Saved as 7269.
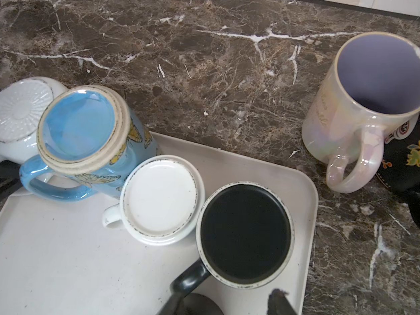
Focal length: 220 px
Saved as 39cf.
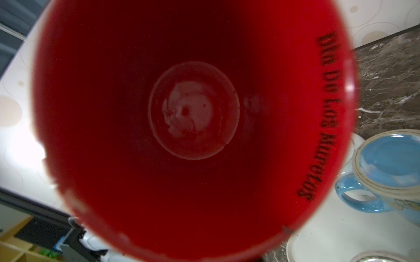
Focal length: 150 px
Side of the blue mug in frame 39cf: right.
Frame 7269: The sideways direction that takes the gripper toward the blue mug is left.
